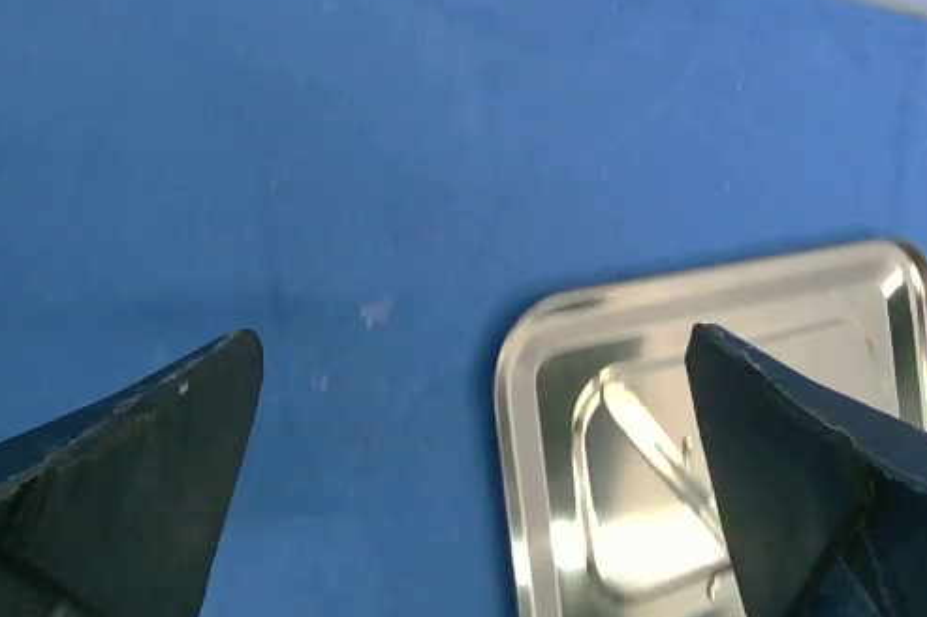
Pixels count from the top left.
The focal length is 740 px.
**Question:** Operator question: is the tray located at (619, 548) to the gripper's left in this view? Write 1 for yes and 0 for no.
**Answer:** 0

